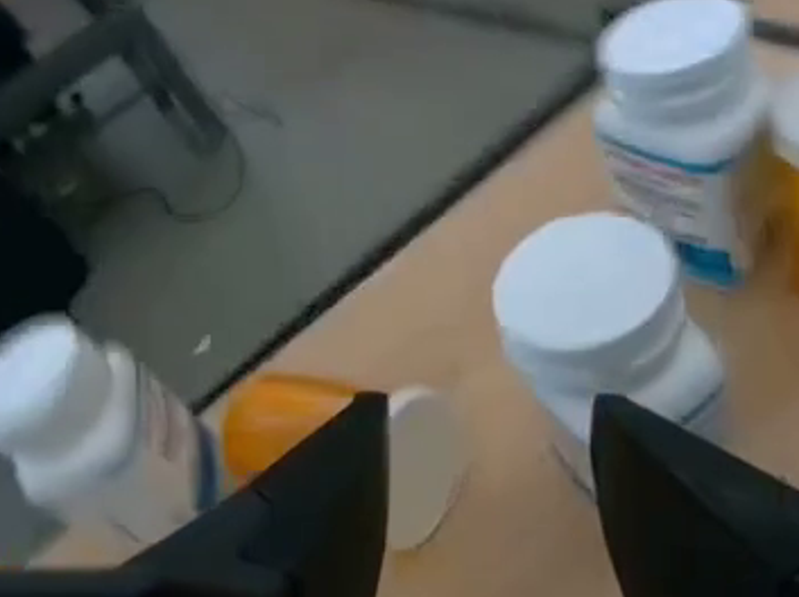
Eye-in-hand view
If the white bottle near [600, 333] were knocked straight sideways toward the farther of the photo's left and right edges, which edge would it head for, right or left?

Left.

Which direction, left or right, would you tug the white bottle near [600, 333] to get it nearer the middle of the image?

Left.

